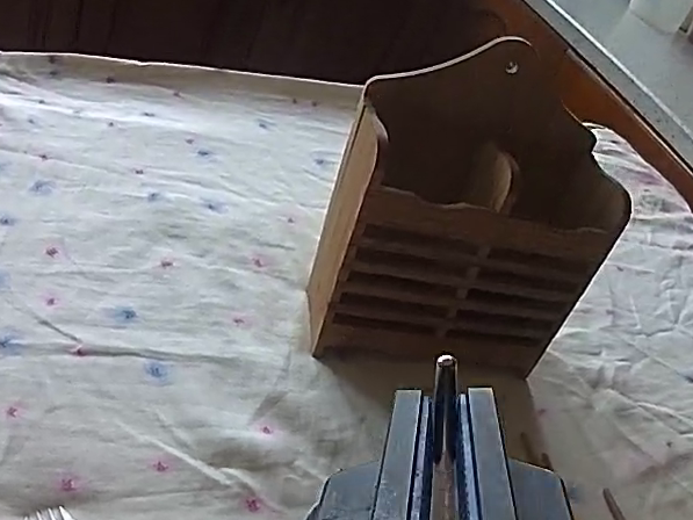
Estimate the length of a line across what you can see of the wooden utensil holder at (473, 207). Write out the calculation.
True span ≈ 18.3 cm
Edge pixels: (459, 360), (485, 45)
Apparent span = √((485 - 459)² + (360 - 45)²) = 316 px
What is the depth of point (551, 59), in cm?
107.4
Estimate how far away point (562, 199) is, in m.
0.427
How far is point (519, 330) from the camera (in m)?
0.422
